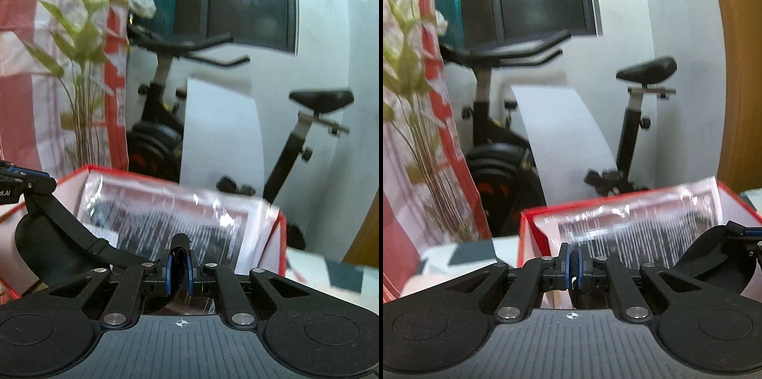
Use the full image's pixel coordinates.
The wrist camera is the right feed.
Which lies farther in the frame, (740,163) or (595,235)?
(740,163)

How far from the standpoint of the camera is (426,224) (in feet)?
1.412

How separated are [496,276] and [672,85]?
3.435ft

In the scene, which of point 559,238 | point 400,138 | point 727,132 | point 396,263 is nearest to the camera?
point 559,238

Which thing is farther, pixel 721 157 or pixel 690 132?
pixel 690 132

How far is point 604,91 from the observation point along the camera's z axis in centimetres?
98.9

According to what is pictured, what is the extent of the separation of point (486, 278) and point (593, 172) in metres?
0.664

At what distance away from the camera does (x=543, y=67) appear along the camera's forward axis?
0.911 meters

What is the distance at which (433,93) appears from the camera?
48.7cm

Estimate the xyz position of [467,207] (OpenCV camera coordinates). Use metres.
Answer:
(-0.337, 0.054, 0.642)

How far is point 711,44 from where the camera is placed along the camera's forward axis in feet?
1.643

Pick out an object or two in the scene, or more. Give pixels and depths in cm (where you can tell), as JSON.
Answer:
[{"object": "open red box", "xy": [530, 233]}, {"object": "exercise bike", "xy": [635, 116], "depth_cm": 79.1}, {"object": "white board", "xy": [565, 140], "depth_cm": 80.0}, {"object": "green plant", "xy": [417, 116], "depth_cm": 41.6}, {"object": "clear plastic-wrapped dark package", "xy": [635, 228]}, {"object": "wooden panel", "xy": [752, 102]}]

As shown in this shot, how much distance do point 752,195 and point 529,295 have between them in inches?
25.34

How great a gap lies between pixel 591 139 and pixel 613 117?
282 mm

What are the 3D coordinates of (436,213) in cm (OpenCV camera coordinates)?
(-35.3, 5.9, 48.2)

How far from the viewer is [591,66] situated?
0.931 m

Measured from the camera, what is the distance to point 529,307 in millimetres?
62

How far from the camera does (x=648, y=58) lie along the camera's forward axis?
925mm
